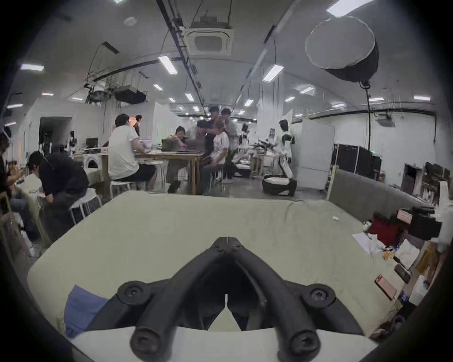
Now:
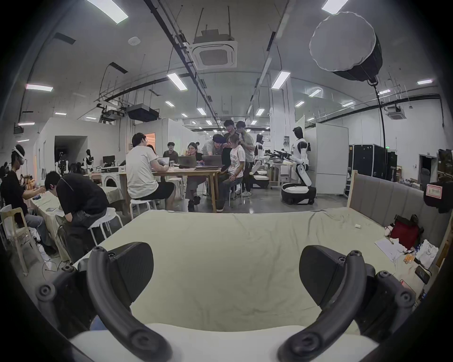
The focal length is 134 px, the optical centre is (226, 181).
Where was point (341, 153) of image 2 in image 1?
[325, 150]
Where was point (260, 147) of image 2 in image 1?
[245, 136]
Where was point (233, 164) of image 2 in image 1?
[216, 150]
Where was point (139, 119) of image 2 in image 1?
[125, 101]
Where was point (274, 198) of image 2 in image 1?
[254, 188]
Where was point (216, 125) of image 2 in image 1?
[203, 112]
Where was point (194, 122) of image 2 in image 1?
[181, 107]
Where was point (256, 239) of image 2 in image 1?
[232, 221]
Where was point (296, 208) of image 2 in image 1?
[275, 198]
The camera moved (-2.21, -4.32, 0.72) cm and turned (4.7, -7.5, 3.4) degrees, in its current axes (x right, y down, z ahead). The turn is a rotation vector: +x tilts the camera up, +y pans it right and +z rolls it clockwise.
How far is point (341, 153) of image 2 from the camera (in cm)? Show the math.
In image 1: (325, 150)
Lens distortion: too large to triangulate
Depth by eye ≈ 246.6 cm
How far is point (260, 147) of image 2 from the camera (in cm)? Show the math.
In image 1: (245, 136)
Lens distortion: small
Without the rotation = (245, 136) rotated by (-4.7, 7.5, -3.4) degrees = (260, 145)
Disparity in y = 145 − 147 = -2 px, too small to triangulate
Depth by eye ≈ 354.4 cm
